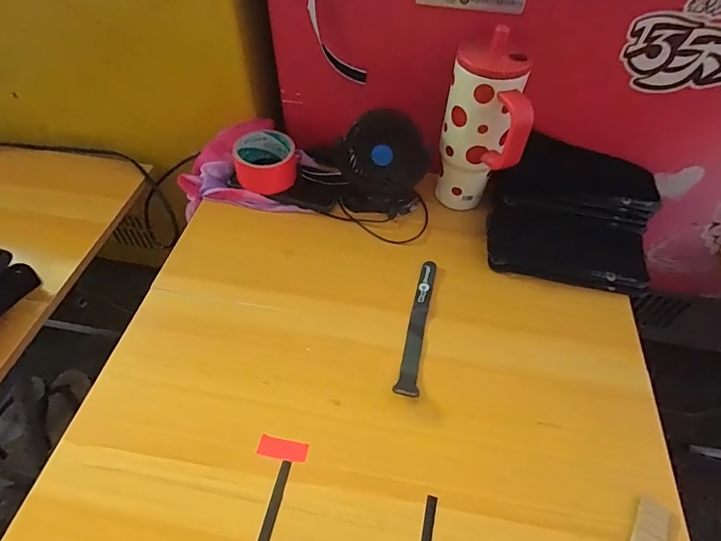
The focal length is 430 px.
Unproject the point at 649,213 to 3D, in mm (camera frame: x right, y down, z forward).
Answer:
(383, -76, 573)

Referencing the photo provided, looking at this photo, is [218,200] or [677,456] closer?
[218,200]

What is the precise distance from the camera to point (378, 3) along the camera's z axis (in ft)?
1.712

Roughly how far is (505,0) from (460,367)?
419 mm

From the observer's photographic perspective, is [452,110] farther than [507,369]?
Yes

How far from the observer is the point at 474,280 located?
1.833ft

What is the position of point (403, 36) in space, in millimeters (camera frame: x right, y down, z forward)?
(55, -297, 547)

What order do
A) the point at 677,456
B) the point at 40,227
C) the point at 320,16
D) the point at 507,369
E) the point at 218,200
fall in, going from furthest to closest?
the point at 677,456, the point at 40,227, the point at 218,200, the point at 320,16, the point at 507,369

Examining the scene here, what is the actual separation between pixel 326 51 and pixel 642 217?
0.473m

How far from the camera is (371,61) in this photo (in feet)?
1.883

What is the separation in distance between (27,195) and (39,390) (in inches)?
19.69

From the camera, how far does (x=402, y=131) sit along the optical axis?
0.578 meters

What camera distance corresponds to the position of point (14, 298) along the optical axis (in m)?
0.567

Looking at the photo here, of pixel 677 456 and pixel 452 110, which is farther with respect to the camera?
pixel 677 456

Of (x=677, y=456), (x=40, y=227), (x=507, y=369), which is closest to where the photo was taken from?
(x=507, y=369)

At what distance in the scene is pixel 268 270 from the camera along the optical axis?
0.573m

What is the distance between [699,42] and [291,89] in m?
0.514

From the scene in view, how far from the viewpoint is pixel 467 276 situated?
1.845 ft

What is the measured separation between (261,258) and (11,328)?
326 millimetres

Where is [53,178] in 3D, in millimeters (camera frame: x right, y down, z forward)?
(-569, -170, 798)

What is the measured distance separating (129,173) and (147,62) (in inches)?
8.16

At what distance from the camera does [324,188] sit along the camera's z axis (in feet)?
2.054

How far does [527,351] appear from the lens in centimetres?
48.2
